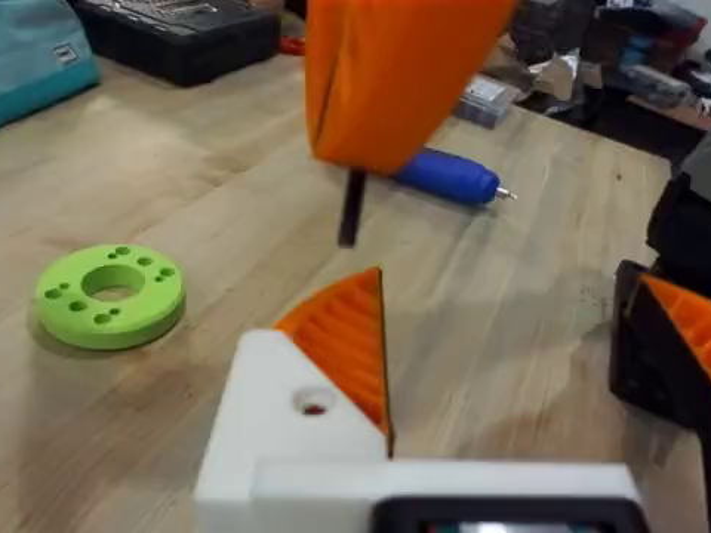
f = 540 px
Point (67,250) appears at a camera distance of 41.1 cm.
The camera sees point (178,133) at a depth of 58.7 cm.
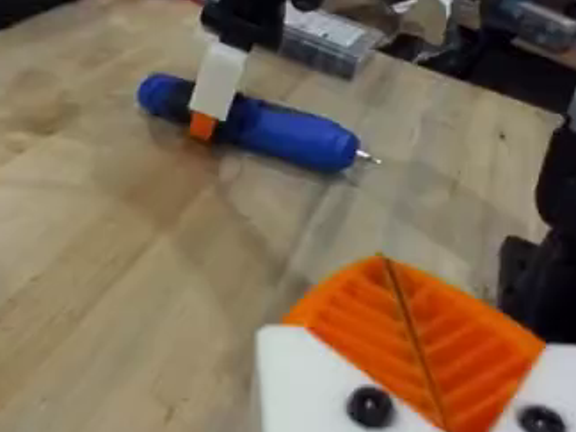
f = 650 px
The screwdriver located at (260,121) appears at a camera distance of 57.6 cm.
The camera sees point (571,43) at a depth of 175.2 cm.
